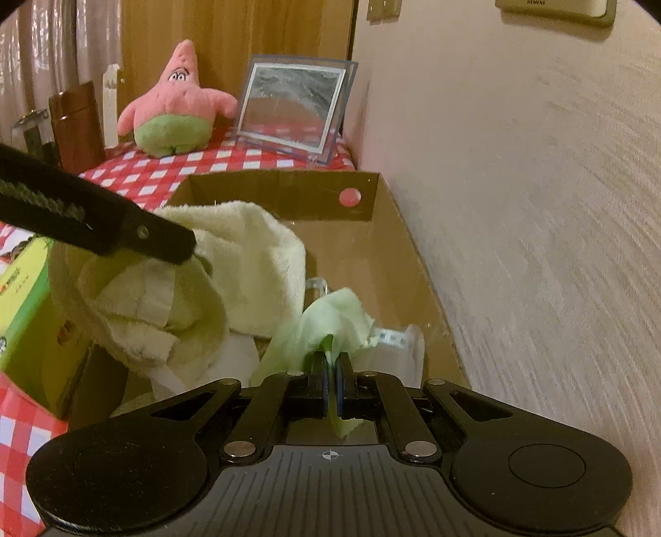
In terms of distance from the camera, by what margin does pixel (374, 118) exceed the wall at (517, 207)? Answer in a sentence.
Answer:
Pixel (374, 118) is farther by 0.248 metres.
In terms of distance from the camera, by what margin does the box at (285, 188) exceed the towel at (256, 264)? Answer in a sentence.
Answer:
The box at (285, 188) is farther by 0.076 metres.
In terms of distance from the camera, by what margin does pixel (286, 70) exceed pixel (468, 371)? Answer in a sentence.
Answer:
Pixel (286, 70) is farther by 0.246 metres.
In terms of distance from the camera, by what margin does pixel (312, 79) exceed pixel (188, 246)? Answer in a sentence.
Answer:
Pixel (312, 79) is farther by 0.275 metres.
In terms of distance from the camera, by what margin does pixel (196, 42) exceed the green cloth at (331, 318)? Answer in a sentence.
Answer:
Pixel (196, 42) is farther by 0.285 metres.
Along the viewing direction, how far away is pixel (432, 122)? Tell me briefly.
Answer:
0.212 metres.
How far is the green cloth at (331, 318) from the wall at (517, 207)? Answer in a sentence.
Answer:
It comes to 0.109 metres.
